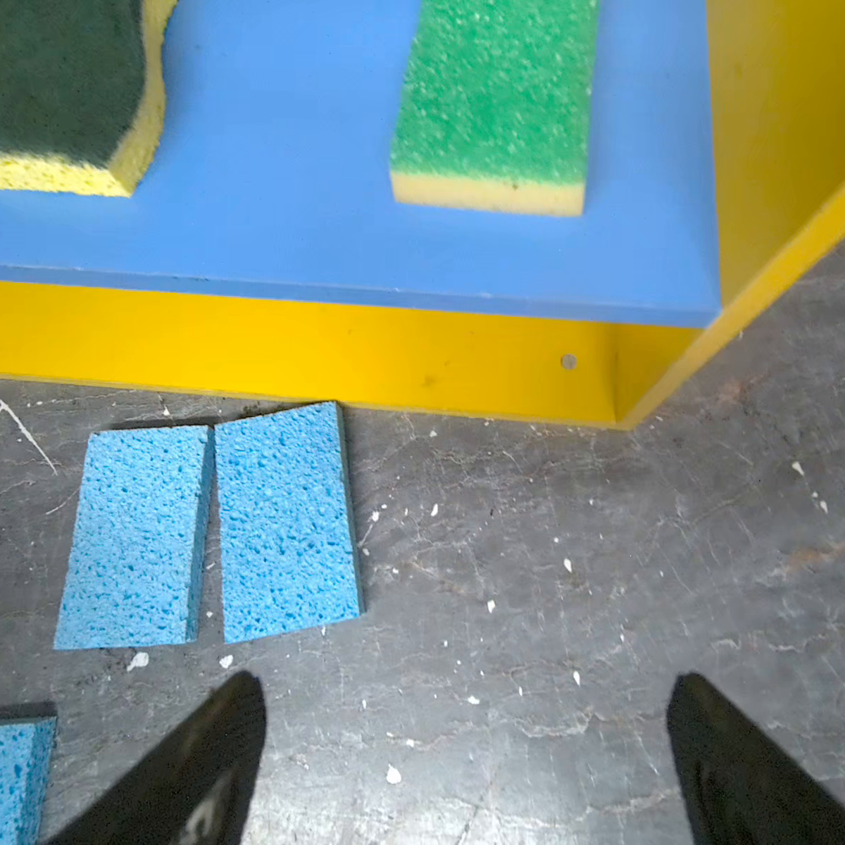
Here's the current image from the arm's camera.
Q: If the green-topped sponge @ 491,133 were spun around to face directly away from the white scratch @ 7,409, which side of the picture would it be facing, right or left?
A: Right.
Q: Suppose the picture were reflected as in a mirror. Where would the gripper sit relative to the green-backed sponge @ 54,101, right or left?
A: Left.
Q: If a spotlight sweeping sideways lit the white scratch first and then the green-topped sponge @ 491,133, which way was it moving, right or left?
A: Right.
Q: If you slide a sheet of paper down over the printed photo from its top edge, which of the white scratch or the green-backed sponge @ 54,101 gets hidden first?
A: The green-backed sponge.
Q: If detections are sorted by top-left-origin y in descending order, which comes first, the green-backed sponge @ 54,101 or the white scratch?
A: The white scratch.
